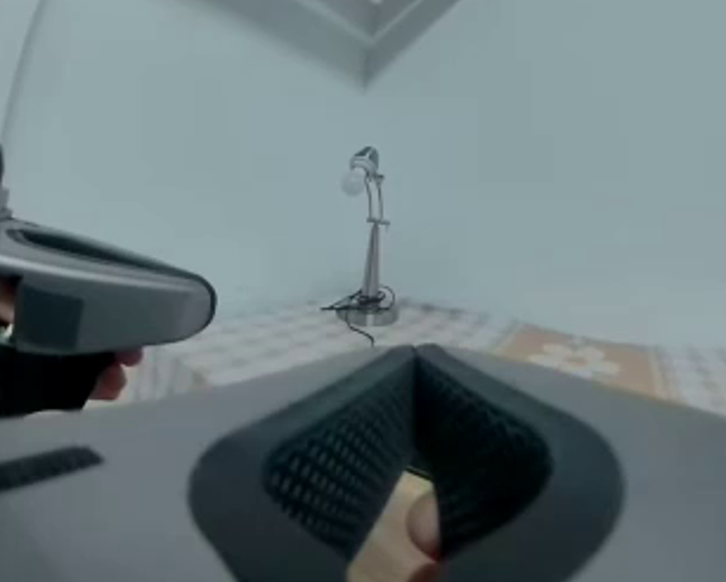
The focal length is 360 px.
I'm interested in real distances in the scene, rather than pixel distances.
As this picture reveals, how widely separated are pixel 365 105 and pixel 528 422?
3.931 feet

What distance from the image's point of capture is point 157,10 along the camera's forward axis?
0.558 m

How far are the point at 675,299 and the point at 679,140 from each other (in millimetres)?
368

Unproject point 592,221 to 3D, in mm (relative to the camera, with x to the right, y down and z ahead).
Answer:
(540, -136, 730)

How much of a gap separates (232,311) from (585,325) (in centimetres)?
84.6

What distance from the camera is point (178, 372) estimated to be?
0.595 meters

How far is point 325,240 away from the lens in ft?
3.592

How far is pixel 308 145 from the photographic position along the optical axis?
0.964m

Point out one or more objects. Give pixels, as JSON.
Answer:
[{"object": "lamp", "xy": [367, 233]}]

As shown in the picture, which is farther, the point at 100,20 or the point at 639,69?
the point at 639,69

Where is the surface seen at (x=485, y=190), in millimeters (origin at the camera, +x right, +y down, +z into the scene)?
(326, -255, 878)

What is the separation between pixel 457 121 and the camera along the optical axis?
89.4 centimetres

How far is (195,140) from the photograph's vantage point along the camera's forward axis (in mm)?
725

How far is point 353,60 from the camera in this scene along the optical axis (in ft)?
3.301

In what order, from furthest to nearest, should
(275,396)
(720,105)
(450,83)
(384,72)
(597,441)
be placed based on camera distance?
1. (384,72)
2. (450,83)
3. (720,105)
4. (275,396)
5. (597,441)

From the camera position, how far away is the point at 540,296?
0.841 meters

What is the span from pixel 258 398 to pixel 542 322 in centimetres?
89.8

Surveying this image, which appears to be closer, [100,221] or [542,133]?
[100,221]
